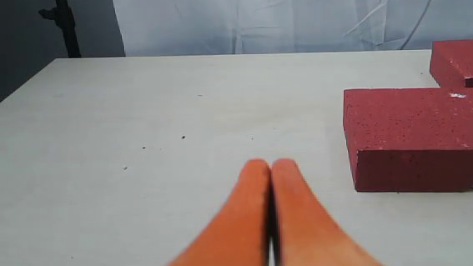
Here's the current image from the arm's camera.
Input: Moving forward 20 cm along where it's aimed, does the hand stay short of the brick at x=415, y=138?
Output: Yes.
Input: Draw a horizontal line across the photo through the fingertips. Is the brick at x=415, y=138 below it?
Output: No.
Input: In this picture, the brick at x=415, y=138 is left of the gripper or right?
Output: The brick at x=415, y=138? right.
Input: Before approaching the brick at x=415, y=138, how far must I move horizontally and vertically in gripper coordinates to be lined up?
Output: Move the gripper 13.8 cm to the right and 11.2 cm down.
